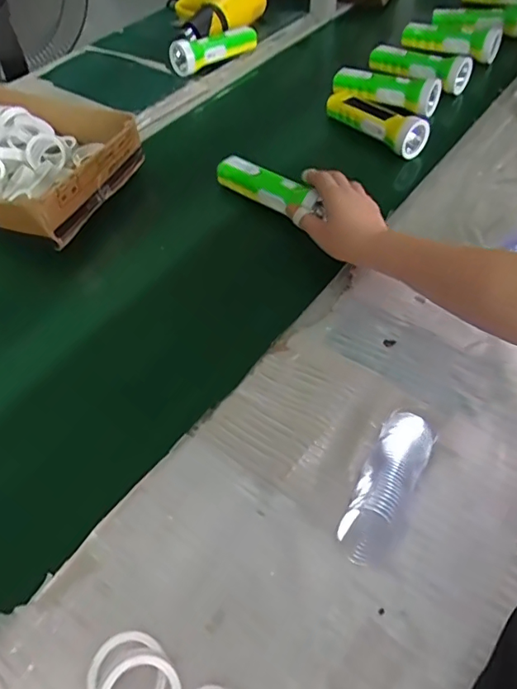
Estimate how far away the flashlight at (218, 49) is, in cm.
76.2
